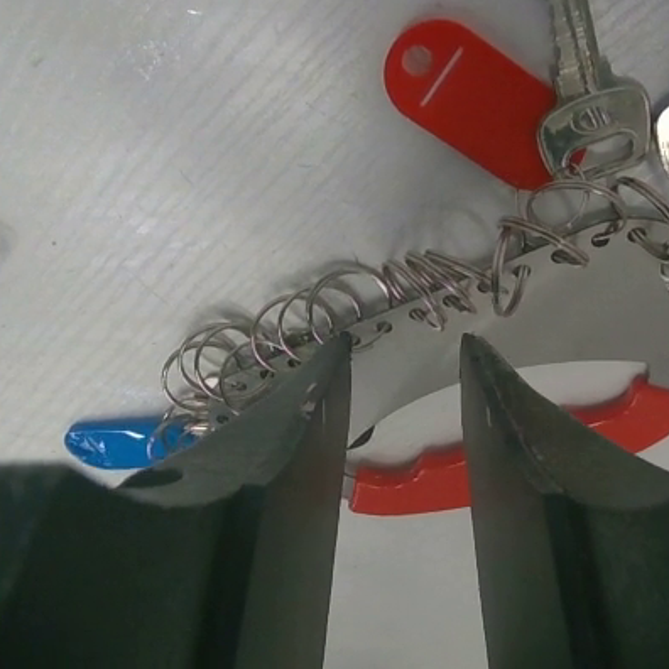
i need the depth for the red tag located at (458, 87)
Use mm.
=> around 138 millimeters
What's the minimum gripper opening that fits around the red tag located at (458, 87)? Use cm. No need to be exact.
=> around 2 centimeters
